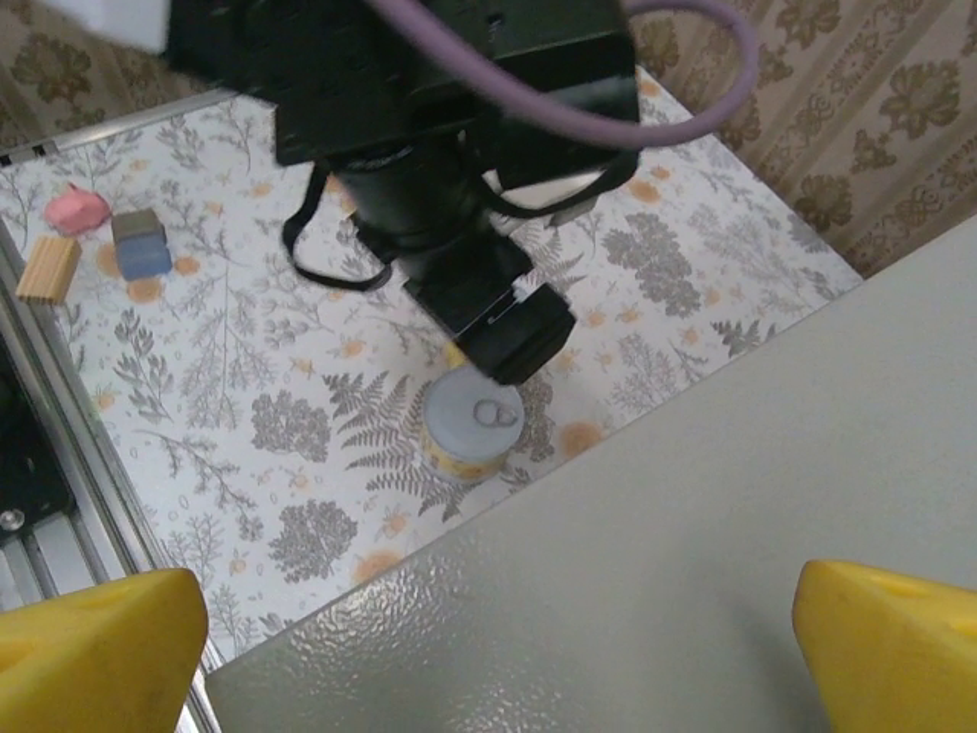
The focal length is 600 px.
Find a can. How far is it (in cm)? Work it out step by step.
Location: (473, 416)
Edge pixels: (424, 405), (511, 450)
Size in pixels = √((511 − 424)² + (450 − 405)²) = 98 px
Real size ≈ 7.0 cm
Depth = focal length × real size / size in pixels = 600 × 7.0 / 98 = 42.9 cm
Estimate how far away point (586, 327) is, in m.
0.559
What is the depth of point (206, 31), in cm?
16.3
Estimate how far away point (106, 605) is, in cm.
7.7
